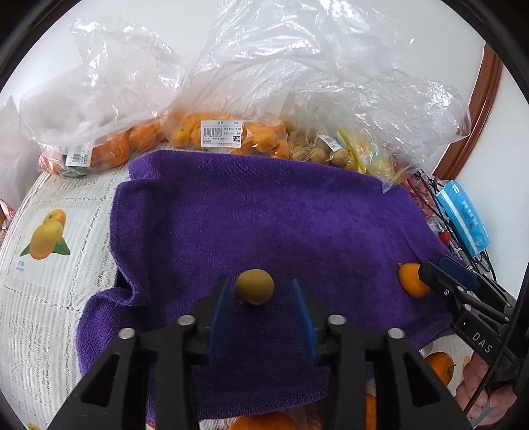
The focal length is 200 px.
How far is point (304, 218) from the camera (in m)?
0.205
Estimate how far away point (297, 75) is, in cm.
16.7
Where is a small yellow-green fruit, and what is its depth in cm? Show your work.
Location: (254, 285)
Edges: (236, 280), (272, 292)
Apparent size = sqrt((272 - 236)**2 + (292 - 280)**2) = 38 px
Actual size ~ 2.5 cm
Depth = focal length * actual size / apparent size = 200 * 2.5 / 38 = 13.2 cm
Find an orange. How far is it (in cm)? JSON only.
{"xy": [408, 272], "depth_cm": 16.7}
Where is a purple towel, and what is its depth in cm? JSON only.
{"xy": [191, 218], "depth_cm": 17.5}
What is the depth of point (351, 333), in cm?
6.7
